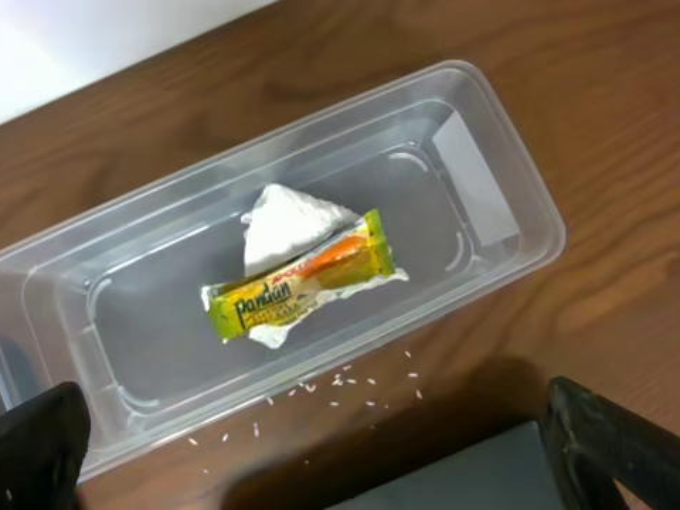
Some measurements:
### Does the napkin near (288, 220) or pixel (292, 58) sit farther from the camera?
Pixel (292, 58) is further.

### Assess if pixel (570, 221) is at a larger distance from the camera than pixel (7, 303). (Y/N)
Y

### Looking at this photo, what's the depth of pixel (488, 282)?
Roughly 36.1 centimetres.

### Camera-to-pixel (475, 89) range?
Roughly 31.0 centimetres.

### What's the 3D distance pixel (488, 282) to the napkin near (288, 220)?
16.3 centimetres

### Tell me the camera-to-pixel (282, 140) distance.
About 31.2 centimetres.

